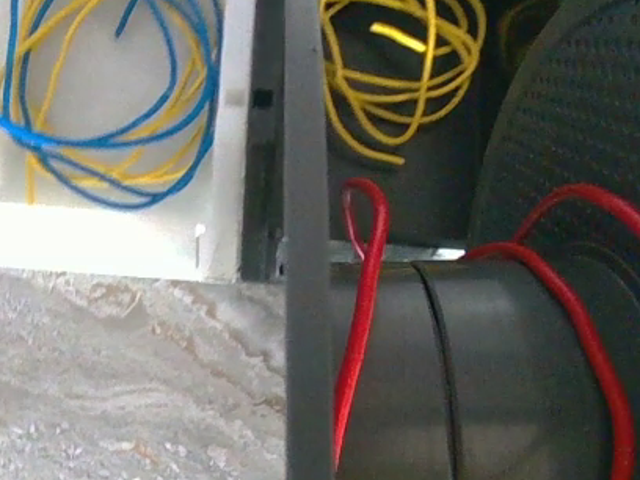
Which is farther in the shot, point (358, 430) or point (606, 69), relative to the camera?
point (606, 69)

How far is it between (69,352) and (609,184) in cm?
22.5

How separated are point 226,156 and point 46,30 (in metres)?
0.13

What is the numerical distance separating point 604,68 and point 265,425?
0.643ft

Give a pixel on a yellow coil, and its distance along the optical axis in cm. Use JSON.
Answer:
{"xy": [407, 32], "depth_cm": 29.5}

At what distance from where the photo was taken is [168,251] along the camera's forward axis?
0.24 meters

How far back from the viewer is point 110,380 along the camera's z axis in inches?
10.41

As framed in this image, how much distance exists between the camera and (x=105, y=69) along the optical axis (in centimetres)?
28.7

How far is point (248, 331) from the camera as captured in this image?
27.6 centimetres

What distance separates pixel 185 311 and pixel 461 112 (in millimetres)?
159

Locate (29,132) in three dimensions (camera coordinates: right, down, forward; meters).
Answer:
(-0.112, -0.041, 0.236)

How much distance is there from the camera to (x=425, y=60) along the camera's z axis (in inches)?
10.85

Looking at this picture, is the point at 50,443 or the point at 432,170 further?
the point at 432,170

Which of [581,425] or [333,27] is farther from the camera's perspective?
[333,27]

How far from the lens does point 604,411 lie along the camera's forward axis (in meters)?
0.12

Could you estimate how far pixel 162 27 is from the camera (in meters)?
0.29

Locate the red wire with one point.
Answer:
[360, 338]

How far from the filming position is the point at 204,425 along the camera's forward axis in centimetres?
26.5

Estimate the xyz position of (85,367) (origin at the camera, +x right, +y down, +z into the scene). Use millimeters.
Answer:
(-104, 56, 264)
